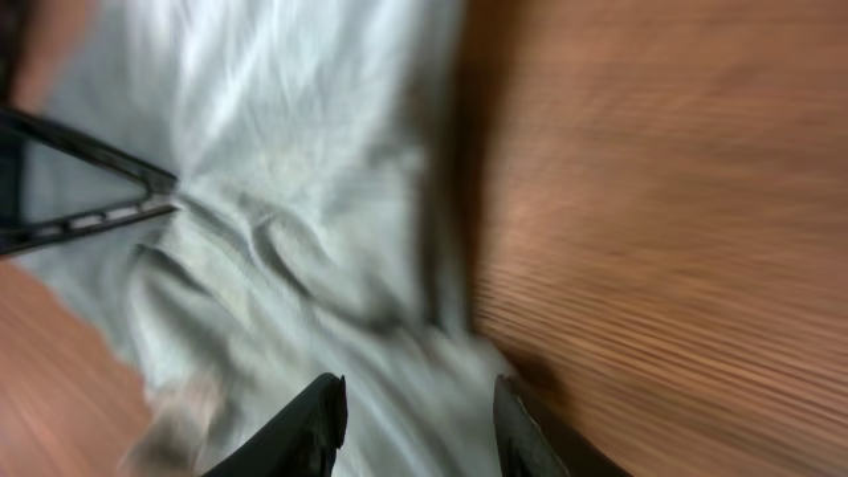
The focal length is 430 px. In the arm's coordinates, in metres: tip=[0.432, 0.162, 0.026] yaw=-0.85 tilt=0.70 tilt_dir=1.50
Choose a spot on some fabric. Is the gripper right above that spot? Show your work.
Fabric: pixel (281, 285)
Where the gripper would land: (480, 363)
Offset right in the picture ≈ -0.086 m
Offset up in the picture ≈ 0.019 m
Picture right, in the arm's axes = (cos(yaw), sin(yaw)) = (cos(-0.85), sin(-0.85)) = (0.660, -0.751)
Picture up, in the arm's axes = (-sin(yaw), cos(yaw)) = (0.751, 0.660)
Move = offset right · picture right + offset up · picture up = -0.086 · (0.660, -0.751) + 0.019 · (0.751, 0.660) = (-0.042, 0.077) m
New position = tip + move = (0.432, 0.162) + (-0.042, 0.077) = (0.390, 0.239) m
Distance to move = √((-0.042)² + 0.077²) = 0.088 m
Lined up (within 0.02 m)? 0.088 ≥ 0.02, so no
